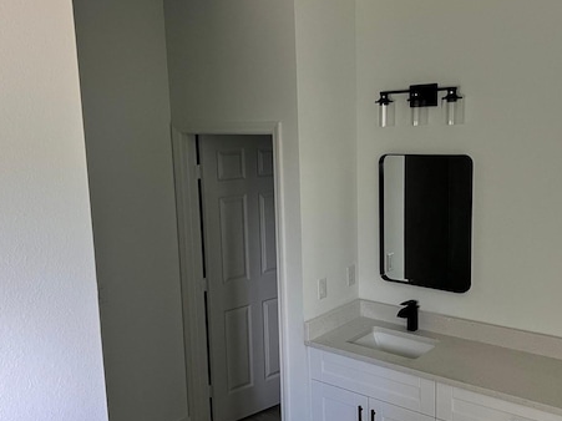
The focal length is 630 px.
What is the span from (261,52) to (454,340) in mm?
1782

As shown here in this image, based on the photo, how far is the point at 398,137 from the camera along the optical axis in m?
3.34

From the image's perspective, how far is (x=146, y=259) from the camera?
3.67 metres

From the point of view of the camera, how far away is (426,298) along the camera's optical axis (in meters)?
3.38

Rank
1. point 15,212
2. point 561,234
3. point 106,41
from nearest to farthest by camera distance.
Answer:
point 15,212, point 561,234, point 106,41

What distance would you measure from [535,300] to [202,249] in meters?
1.96

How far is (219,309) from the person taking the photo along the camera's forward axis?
4.04 m

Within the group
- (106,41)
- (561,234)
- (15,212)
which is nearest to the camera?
(15,212)

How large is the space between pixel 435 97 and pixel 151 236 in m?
1.77

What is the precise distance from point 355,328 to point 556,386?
1.13m

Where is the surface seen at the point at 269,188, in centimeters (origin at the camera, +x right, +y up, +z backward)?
(-8, 15, -429)

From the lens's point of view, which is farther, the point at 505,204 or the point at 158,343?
the point at 158,343

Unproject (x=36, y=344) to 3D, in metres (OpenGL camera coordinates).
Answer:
(-0.55, -0.30, -1.41)

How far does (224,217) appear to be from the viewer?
4014 millimetres

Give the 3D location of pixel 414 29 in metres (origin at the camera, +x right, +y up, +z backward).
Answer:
(0.68, 0.92, -3.21)

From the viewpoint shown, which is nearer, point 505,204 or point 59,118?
point 59,118

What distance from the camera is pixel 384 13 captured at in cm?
330

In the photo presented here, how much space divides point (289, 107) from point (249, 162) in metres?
1.06

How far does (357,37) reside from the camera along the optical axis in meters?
3.41

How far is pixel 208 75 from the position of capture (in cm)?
346

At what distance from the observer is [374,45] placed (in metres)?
3.35

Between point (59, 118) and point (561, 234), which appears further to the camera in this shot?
point (561, 234)

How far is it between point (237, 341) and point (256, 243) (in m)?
0.67
